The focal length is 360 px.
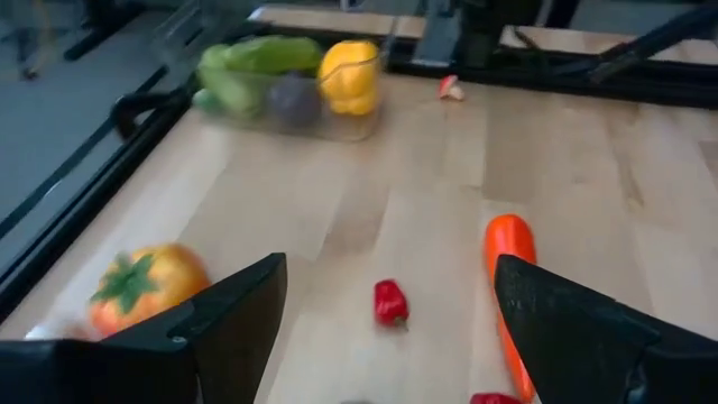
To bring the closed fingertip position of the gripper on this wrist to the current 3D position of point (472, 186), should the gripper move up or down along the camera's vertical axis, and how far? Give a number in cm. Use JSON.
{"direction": "up", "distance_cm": 3.9}

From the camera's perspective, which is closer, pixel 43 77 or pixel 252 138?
pixel 252 138

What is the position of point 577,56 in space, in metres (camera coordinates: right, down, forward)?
(0.288, -0.200, 0.482)

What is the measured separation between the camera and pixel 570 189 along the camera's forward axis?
0.373 metres

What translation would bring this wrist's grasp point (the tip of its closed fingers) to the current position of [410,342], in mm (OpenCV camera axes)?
(27, 87, 172)

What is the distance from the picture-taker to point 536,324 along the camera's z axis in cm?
8.5

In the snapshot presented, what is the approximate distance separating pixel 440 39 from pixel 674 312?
432mm

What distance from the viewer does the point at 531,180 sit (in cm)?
38.3

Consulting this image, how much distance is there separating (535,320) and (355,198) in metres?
0.296

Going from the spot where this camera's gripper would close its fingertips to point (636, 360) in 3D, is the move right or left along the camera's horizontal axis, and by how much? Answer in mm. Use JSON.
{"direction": "right", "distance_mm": 34}

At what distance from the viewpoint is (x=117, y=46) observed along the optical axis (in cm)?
237.1

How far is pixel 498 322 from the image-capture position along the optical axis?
28.8 cm

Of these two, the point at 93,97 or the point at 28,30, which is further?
the point at 28,30

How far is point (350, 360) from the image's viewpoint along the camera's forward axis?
27.5 cm

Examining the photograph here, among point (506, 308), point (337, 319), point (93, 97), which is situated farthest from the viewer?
point (93, 97)

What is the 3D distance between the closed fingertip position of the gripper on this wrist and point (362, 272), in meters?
0.216

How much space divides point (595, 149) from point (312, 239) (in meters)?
0.331

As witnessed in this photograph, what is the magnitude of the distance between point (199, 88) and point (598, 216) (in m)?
0.496

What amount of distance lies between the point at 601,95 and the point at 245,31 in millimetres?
517

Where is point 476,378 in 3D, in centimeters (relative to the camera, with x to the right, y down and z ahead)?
(8.3, 12.6, 26.3)

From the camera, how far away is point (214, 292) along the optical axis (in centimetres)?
7.7

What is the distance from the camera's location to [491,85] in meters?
0.491

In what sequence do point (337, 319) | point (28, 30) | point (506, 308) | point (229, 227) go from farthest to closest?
point (28, 30), point (229, 227), point (337, 319), point (506, 308)

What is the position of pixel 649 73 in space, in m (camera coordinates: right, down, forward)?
(0.371, -0.172, 0.464)

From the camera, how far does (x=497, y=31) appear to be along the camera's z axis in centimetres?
45.1

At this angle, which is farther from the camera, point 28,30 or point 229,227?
point 28,30

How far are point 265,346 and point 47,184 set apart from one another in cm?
205.0
